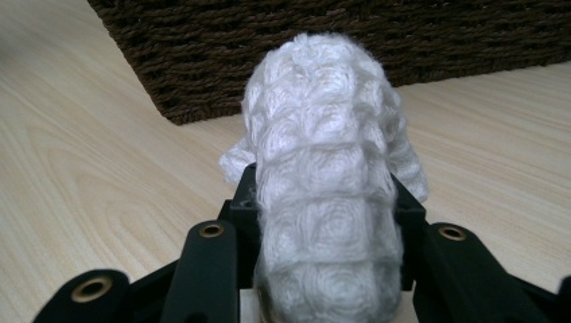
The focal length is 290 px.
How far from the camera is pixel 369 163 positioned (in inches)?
2.83

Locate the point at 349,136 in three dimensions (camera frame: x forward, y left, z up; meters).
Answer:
(0.072, -0.016, 0.006)

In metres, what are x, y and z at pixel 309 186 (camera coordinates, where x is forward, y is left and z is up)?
(0.069, -0.006, -0.006)

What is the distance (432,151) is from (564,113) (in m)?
0.091

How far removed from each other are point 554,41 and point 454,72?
2.48 inches

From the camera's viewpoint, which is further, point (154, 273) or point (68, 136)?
point (68, 136)

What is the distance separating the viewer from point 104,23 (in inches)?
5.96

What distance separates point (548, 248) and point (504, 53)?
135mm

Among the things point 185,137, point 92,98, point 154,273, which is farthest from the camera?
point 92,98

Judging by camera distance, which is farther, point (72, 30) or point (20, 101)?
point (72, 30)

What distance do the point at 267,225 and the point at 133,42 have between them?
0.468ft

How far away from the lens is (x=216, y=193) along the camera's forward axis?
174 mm

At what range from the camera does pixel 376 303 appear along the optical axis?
5.9 cm

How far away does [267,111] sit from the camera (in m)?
0.085

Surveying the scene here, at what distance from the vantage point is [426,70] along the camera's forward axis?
0.671 feet

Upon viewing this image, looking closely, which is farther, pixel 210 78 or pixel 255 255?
pixel 210 78

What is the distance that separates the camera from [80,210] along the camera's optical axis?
0.575 feet

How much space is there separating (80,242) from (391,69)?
0.718 ft

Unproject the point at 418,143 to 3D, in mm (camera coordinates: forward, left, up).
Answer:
(181, -82, 11)

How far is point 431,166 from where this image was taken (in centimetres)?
17.0

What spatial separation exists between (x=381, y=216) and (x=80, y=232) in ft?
0.565

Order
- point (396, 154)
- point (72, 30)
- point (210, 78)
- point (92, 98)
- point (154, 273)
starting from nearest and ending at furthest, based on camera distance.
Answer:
point (154, 273) → point (396, 154) → point (210, 78) → point (92, 98) → point (72, 30)

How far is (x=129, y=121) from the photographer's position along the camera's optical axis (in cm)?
22.3
